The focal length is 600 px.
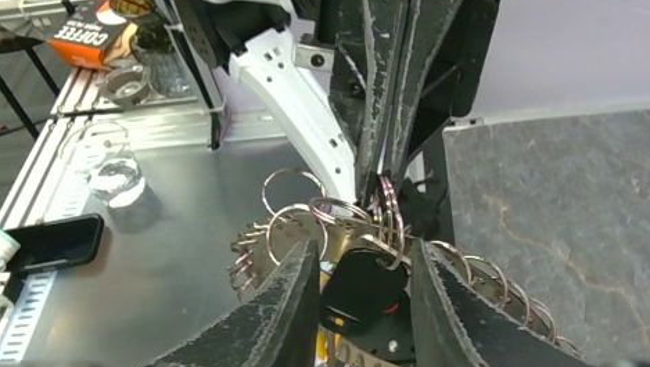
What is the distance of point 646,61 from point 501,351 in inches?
33.57

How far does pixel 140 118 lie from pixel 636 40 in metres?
0.733

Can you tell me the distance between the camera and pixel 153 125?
93.7 cm

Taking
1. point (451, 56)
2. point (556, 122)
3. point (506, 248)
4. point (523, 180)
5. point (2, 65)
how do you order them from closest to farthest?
1. point (451, 56)
2. point (506, 248)
3. point (523, 180)
4. point (556, 122)
5. point (2, 65)

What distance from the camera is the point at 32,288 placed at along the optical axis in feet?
2.499

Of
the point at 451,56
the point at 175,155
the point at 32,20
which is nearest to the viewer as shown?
the point at 451,56

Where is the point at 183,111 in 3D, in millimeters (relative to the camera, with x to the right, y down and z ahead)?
(-217, -112, 948)

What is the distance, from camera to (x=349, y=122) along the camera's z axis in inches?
9.08

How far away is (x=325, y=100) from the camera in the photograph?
582mm

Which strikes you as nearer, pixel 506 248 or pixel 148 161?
pixel 506 248

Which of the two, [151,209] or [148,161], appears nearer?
[151,209]

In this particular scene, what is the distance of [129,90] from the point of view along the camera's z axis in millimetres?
982

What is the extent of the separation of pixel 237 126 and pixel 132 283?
0.278 metres

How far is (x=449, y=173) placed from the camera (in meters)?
0.767

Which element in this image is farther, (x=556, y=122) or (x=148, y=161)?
(x=148, y=161)

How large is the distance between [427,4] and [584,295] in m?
0.520

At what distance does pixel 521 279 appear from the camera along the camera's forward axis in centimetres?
64.6

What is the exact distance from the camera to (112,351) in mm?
680

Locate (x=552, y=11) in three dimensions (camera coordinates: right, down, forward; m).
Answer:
(0.295, -0.223, 0.749)

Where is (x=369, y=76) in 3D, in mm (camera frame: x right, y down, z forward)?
(15, -35, 194)

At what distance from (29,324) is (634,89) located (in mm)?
854

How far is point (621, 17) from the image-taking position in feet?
2.452

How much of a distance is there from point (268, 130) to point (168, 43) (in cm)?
20.0
